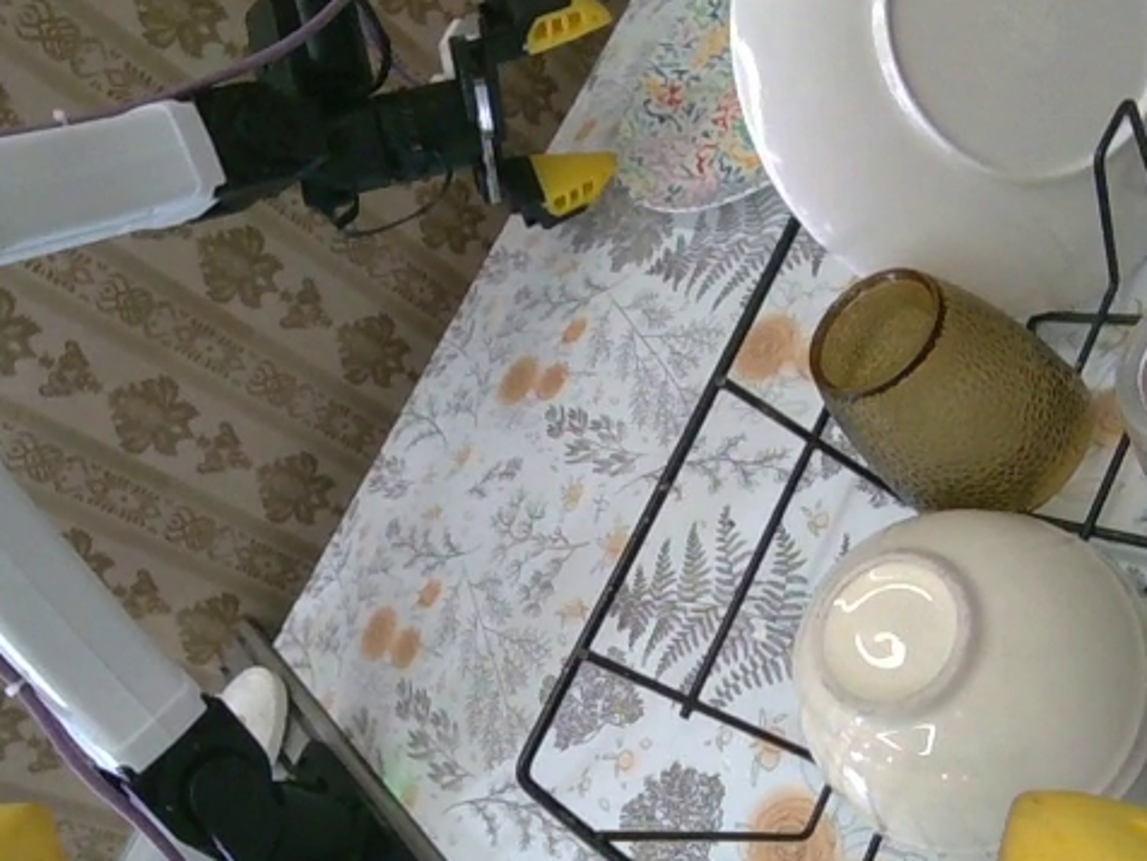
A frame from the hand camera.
Question: Looking at a transparency of this image from its reverse side, is the amber-brown cup to the left or right?
A. right
B. left
Answer: B

Question: To tow the amber-brown cup toward the nearer side edge of the picture, do you pull it left?
A. no
B. yes
Answer: A

Question: Reading the photo right to left like a line of Arabic text, do you come to the white plate located at (938, 61) before or after the photo's centre?
A. after
B. before
Answer: B

